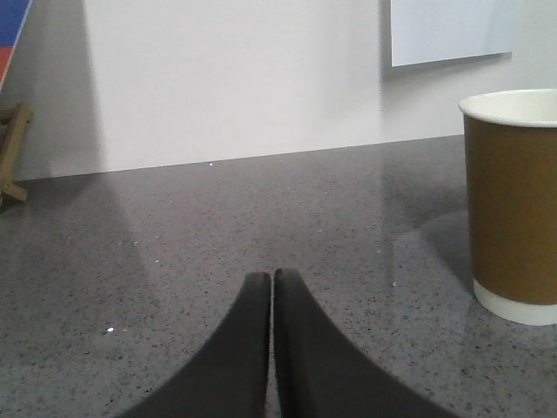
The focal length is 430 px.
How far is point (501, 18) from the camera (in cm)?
58.4
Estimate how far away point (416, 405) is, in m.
0.061
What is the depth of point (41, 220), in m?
0.461
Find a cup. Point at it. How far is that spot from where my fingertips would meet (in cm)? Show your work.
Where the fingertips would meet: at (270, 296), depth ~ 12.0 cm
Cup: at (513, 205), depth ~ 24.8 cm
Ahead = object depth - fingertip depth = 24.8 - 12.0 = 12.8 cm
Right of the fingertips ~ 13.9 cm
Down from the fingertips ~ -2.1 cm
Total distance = sqrt(ahead**2 + right**2 + down**2) = sqrt(12.8**2 + 13.9**2 + (-2.1)**2) = 19.0 cm
